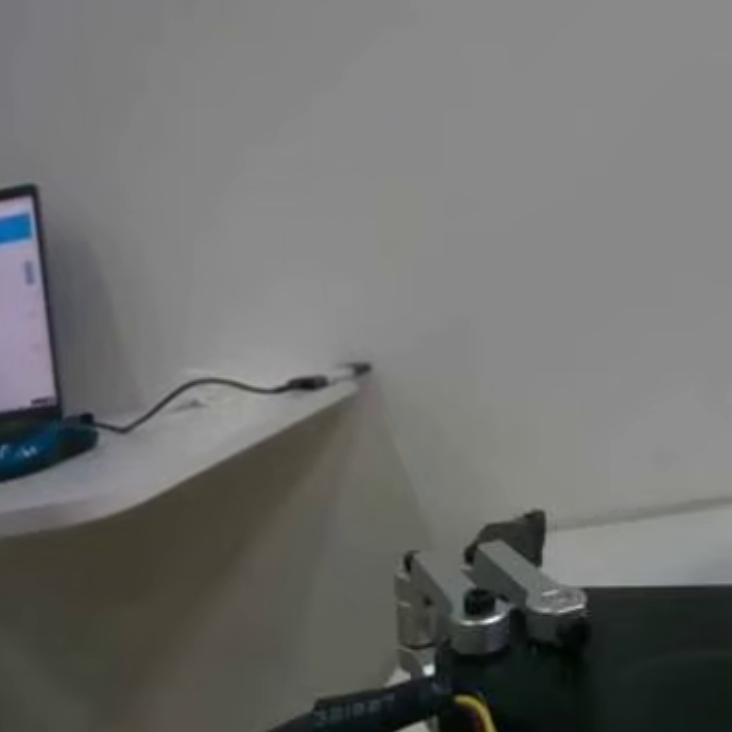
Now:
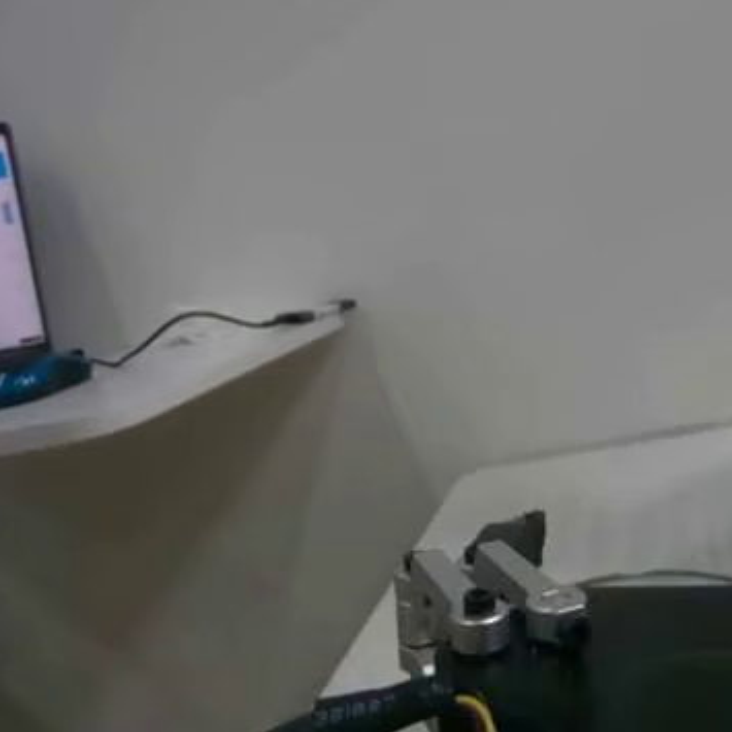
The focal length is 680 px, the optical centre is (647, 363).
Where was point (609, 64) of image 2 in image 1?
[634, 129]
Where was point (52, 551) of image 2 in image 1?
[53, 614]
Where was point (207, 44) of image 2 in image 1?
[233, 108]
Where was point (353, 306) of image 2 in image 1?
[367, 369]
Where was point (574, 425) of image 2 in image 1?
[592, 495]
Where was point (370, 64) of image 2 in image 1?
[393, 128]
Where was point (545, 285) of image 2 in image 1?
[565, 350]
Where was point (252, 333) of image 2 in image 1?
[263, 399]
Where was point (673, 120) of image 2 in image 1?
[698, 184]
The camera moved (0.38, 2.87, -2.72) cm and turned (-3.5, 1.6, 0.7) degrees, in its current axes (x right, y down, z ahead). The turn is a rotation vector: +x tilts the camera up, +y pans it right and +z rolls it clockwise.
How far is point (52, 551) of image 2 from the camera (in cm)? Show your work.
Match in image 1: (53, 614)
Lens distortion: too large to triangulate
Estimated depth ≈ 83.8 cm
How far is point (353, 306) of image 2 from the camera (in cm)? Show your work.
Match in image 1: (367, 369)
Lens distortion: small
Corrected for the turn = (367, 369) rotated by (3.5, -1.6, -0.7) degrees = (344, 331)
Parallax in y = 331 - 306 = 25 px
Pixels from centre = 331 - 363 = -32 px
Depth = (focal length × move down - pixels from centre × move ahead) / parallax = (680 × 2.87 - (-32) × (-2.72)) / 25 = (1951.6 - 87.04) / 25 = 1864.56 / 25 = 74.6 cm
